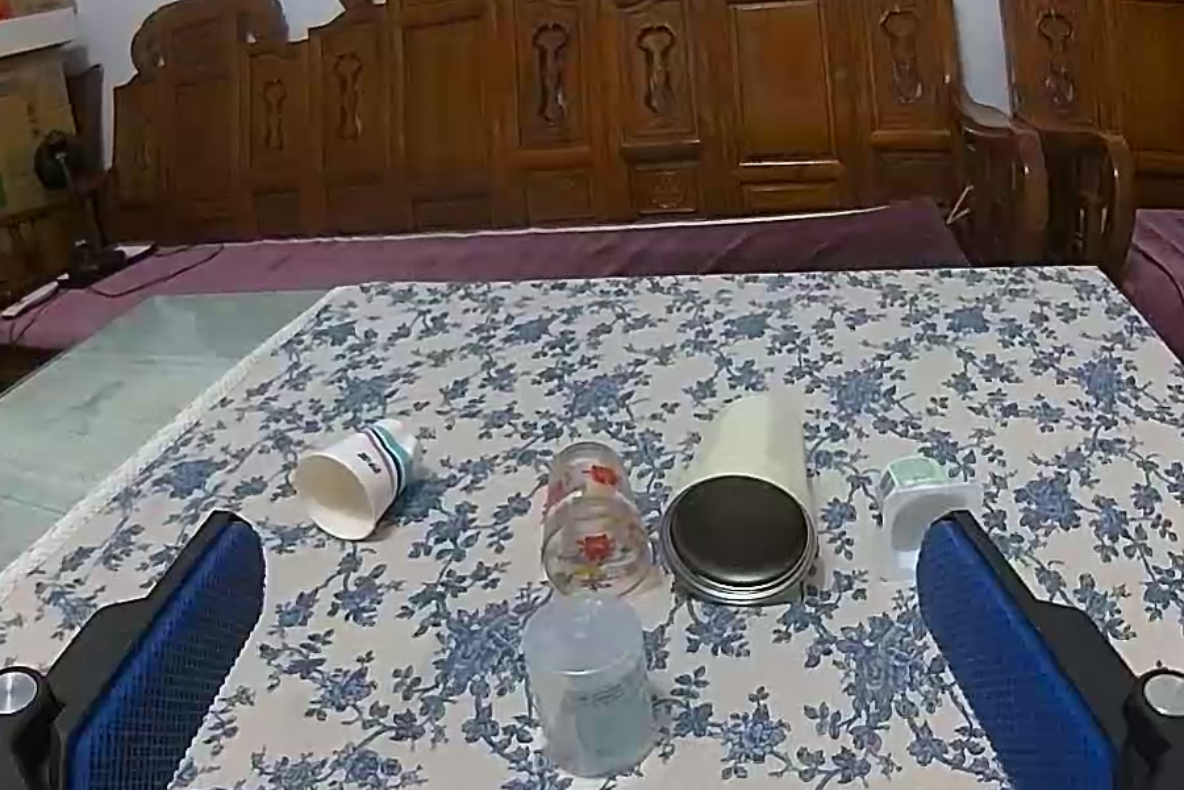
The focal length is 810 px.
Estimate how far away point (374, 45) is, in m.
1.74
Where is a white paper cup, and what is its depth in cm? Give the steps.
Pixel: (349, 481)
Opposite edges: (343, 437), (381, 517)
Size in pixels = sqrt((381 - 343)^2 + (517 - 437)^2) = 89 px
Physical size ≈ 6.3 cm
Depth = focal length * physical size / size in pixels = 810 * 6.3 / 89 = 57.3 cm
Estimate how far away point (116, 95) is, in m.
1.96
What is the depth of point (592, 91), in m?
1.62
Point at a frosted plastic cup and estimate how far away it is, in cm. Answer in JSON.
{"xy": [583, 648], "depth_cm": 34.0}
